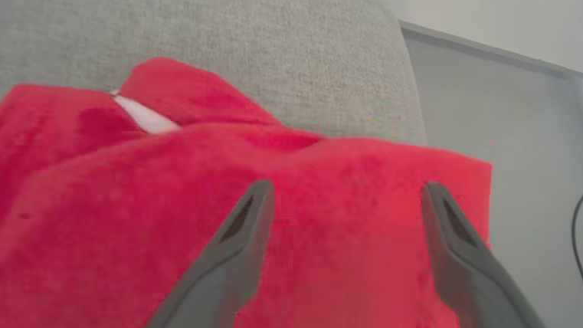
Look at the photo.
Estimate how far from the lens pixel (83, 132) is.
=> About 155 mm.
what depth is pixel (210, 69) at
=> About 224 mm.
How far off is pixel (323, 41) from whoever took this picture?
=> About 273 mm.
